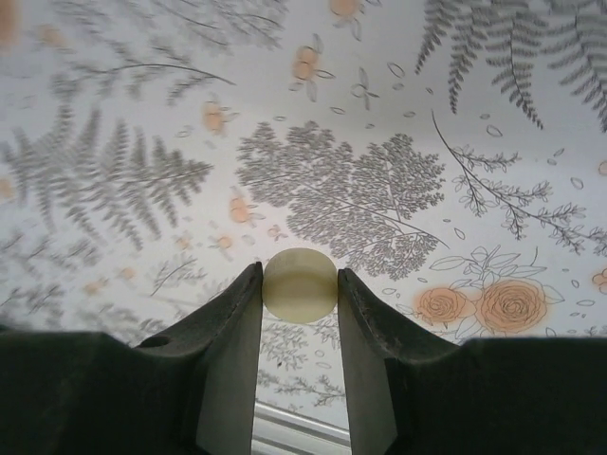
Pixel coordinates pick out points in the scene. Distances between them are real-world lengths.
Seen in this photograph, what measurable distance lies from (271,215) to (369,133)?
79 millimetres

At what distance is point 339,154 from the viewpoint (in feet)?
0.698

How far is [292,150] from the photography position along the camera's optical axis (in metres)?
0.217

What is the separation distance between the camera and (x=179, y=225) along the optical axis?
25.4cm

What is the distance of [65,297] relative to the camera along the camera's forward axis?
30.6 centimetres

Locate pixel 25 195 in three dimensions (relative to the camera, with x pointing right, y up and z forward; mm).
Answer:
(-206, 22, 272)

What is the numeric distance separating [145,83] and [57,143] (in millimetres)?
83

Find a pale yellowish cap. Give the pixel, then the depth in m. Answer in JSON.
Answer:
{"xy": [300, 282], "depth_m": 0.137}

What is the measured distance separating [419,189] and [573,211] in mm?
82

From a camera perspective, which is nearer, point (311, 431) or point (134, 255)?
point (134, 255)

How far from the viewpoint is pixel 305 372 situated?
0.284m

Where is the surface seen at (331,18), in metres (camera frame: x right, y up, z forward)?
(0.013, 0.104, 0.186)

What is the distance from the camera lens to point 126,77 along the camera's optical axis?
220 millimetres

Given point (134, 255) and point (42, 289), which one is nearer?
point (134, 255)

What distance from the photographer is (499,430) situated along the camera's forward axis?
0.109ft

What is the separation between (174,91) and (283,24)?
0.244ft

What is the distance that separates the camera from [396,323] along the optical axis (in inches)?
3.46

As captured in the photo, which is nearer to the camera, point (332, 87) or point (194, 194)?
point (332, 87)
